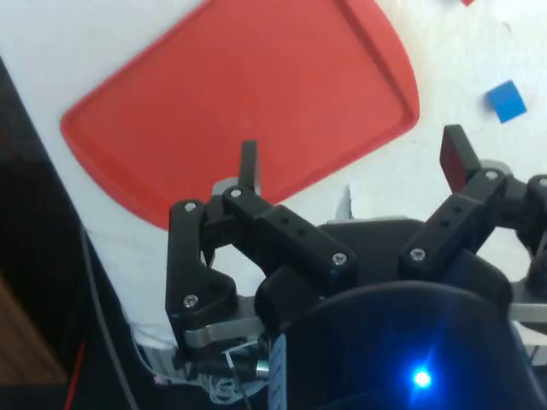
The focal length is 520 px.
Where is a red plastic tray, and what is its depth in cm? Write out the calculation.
Location: (306, 77)
Edge pixels: (97, 181), (388, 22)
Span in the image = sqrt((388 - 97)^2 + (181 - 22)^2) = 332 px
Physical span: about 37.9 cm
Distance = focal length * physical span / span in the image = 520 * 37.9 / 332 = 59.4 cm
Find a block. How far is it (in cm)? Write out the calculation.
Location: (506, 100)
Edge pixels: (498, 86), (514, 117)
Span in the image = sqrt((514 - 498)^2 + (117 - 86)^2) = 35 px
Physical span: about 3.9 cm
Distance = focal length * physical span / span in the image = 520 * 3.9 / 35 = 57.9 cm
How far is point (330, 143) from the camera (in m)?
0.64
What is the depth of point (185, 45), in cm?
54.4
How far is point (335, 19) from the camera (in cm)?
52.4
